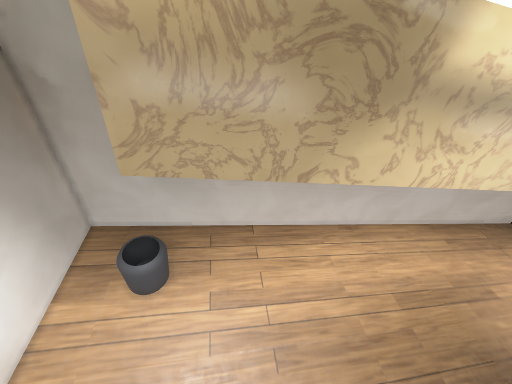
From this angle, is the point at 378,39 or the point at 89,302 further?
the point at 89,302

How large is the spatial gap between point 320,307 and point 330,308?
3.13 inches

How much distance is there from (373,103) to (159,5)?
89.6cm

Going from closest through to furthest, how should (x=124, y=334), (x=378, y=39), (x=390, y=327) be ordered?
(x=378, y=39) → (x=124, y=334) → (x=390, y=327)

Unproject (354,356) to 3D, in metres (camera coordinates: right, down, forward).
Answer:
(0.654, 1.092, 1.428)

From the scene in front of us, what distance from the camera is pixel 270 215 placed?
2.082 meters

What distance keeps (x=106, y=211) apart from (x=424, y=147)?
2251mm

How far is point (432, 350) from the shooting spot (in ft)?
5.047

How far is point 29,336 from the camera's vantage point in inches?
47.67

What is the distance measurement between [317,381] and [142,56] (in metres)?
1.858

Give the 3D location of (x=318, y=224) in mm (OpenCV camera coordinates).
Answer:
(667, 347, 2296)

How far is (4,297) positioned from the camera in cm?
105.2

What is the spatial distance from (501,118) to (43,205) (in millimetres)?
2612

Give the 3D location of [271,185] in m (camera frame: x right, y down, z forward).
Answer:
(0.131, -0.055, 1.825)

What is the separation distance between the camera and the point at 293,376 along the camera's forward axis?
1295mm

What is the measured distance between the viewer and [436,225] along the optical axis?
262.8 centimetres

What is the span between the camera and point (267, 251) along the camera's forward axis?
76.12 inches

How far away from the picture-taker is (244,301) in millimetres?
1574

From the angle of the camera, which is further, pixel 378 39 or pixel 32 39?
pixel 32 39

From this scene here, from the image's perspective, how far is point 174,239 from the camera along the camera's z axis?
1.865 meters

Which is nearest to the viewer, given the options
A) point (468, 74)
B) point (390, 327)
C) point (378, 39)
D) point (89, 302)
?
point (378, 39)

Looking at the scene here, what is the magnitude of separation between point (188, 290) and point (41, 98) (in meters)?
1.448
